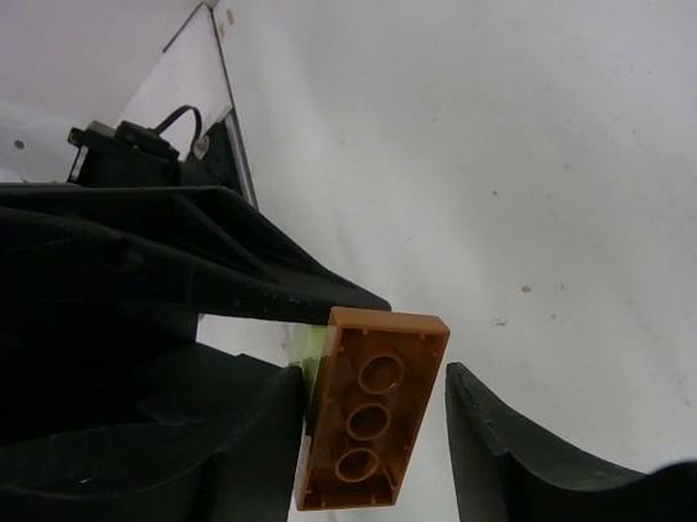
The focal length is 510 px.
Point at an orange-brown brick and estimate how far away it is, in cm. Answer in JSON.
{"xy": [381, 363], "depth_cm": 13.5}
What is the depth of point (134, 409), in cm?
15.1
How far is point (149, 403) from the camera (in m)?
0.156
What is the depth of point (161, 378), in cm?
17.2
